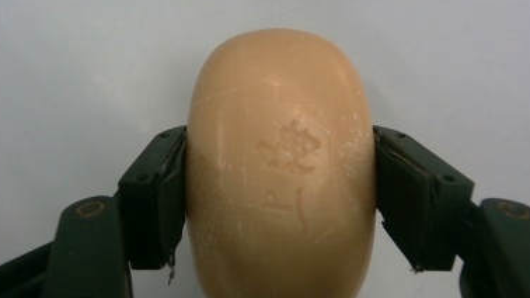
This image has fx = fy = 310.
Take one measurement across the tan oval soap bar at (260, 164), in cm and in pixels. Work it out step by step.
Real size ≈ 5.2 cm
Opposite edges: (187, 164), (373, 164)
Size in the image = 373 - 187 = 186 px
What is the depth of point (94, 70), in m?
0.149
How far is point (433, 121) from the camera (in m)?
0.160
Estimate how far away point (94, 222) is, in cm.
6.2
